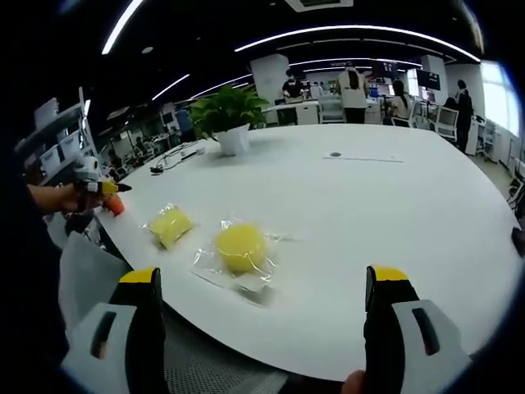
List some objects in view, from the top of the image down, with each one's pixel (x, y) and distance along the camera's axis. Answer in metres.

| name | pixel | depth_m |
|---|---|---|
| white office chair | [331, 111] | 2.747 |
| potted green plant | [225, 116] | 0.670 |
| black monitor | [167, 117] | 4.755 |
| white office chair | [150, 149] | 4.841 |
| black cable | [159, 167] | 0.978 |
| round yellow packaged item | [168, 226] | 0.333 |
| round yellow packaged item | [242, 248] | 0.250 |

